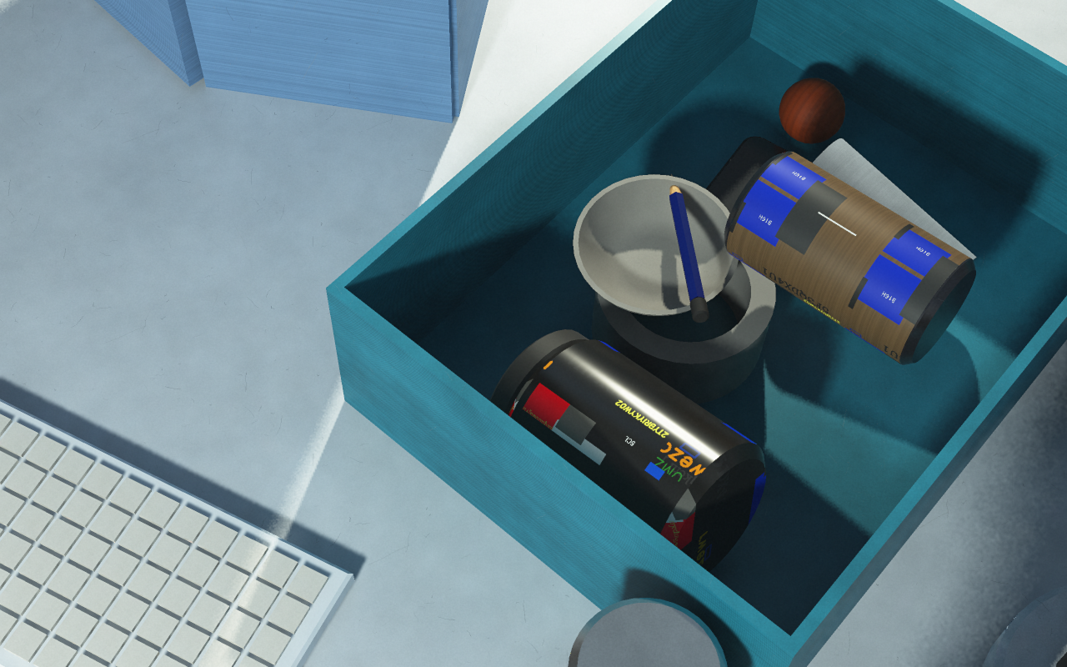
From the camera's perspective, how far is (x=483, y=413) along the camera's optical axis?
0.730 m

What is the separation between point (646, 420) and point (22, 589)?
0.344 m

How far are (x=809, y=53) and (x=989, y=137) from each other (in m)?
0.137

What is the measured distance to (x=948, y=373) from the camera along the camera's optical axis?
2.902 ft

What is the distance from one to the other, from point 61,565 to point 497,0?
495 millimetres

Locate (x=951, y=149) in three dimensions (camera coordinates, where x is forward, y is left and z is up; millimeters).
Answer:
(963, -274, 121)

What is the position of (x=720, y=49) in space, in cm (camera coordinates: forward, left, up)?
(99.5, -12.7, 19.2)

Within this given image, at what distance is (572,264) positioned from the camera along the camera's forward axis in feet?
3.016

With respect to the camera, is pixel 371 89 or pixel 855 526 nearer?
pixel 855 526

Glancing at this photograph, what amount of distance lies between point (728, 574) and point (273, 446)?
0.886 feet

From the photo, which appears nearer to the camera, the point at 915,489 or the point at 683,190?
the point at 915,489

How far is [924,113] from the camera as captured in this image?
0.958m

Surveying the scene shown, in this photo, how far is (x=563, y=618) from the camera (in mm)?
800

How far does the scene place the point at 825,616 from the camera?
0.677 metres

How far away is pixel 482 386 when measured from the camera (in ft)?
2.858

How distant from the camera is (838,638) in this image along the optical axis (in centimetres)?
79.8

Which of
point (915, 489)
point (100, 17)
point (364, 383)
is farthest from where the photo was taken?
point (100, 17)

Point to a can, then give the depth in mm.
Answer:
(849,257), 761 mm

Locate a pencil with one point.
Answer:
[688, 256]
